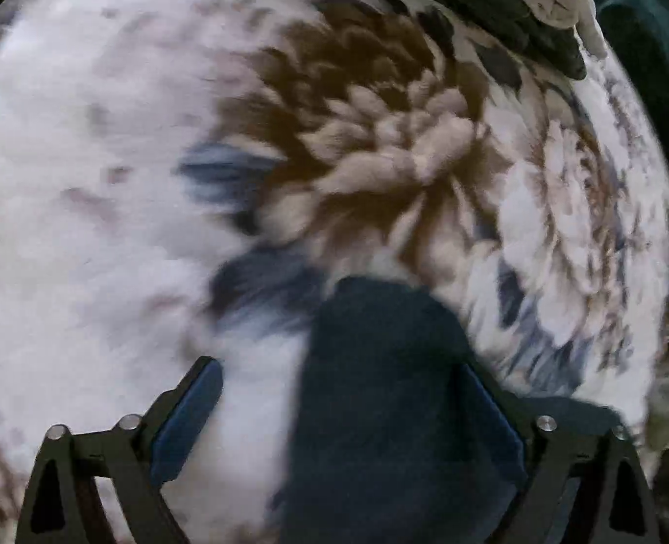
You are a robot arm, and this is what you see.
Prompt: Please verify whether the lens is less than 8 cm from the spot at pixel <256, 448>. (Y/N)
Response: N

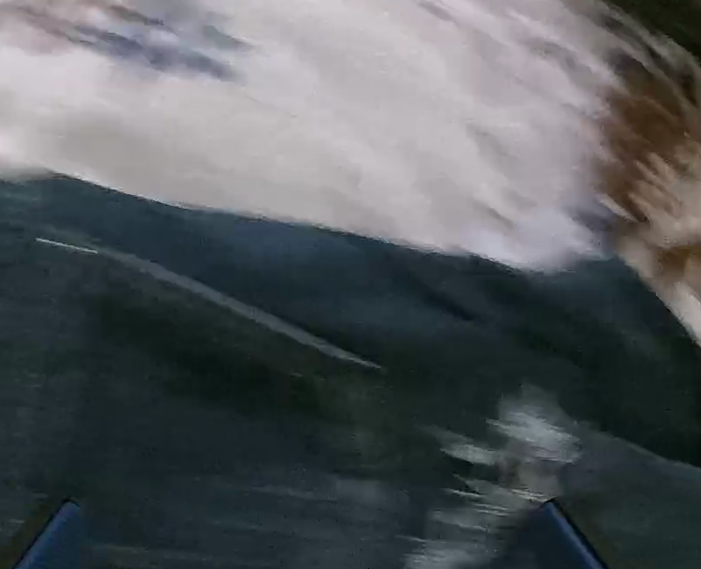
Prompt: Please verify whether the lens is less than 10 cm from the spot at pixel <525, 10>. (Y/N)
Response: N

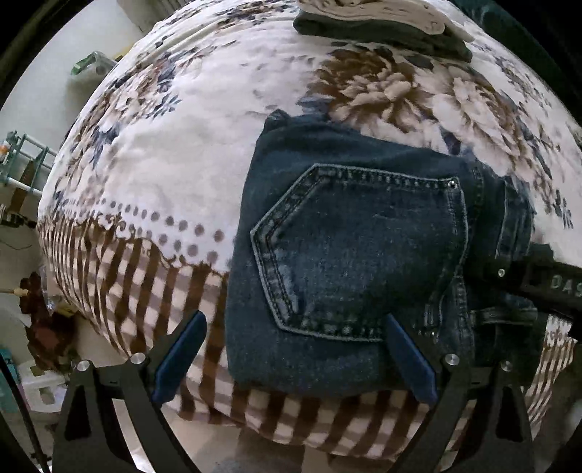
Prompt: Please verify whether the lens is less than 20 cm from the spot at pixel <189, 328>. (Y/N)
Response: Y

